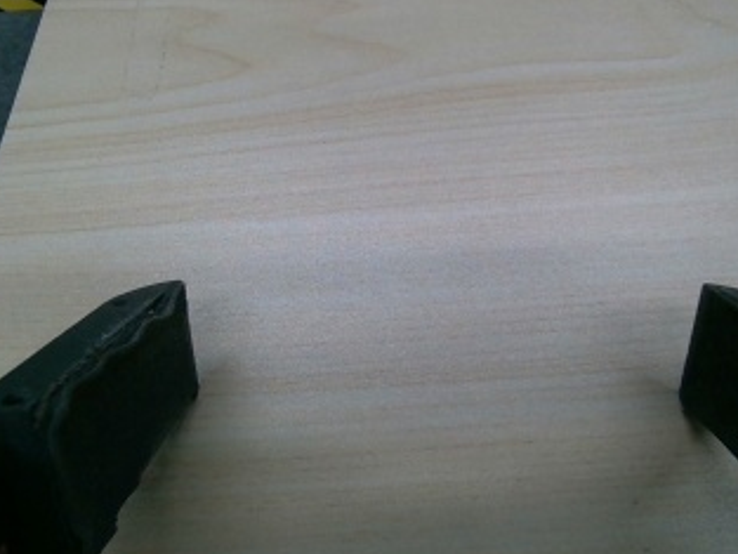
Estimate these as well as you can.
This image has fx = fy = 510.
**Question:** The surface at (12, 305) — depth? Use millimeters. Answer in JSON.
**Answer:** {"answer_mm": 110}

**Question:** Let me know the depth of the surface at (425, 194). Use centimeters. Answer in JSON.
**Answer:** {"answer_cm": 11.7}

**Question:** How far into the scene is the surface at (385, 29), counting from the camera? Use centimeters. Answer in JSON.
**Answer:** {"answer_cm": 14.3}

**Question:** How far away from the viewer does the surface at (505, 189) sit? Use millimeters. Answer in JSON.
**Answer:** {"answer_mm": 117}

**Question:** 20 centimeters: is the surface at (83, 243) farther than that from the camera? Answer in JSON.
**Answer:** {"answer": false}

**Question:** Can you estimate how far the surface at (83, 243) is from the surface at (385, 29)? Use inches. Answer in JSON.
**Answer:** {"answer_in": 3.8}

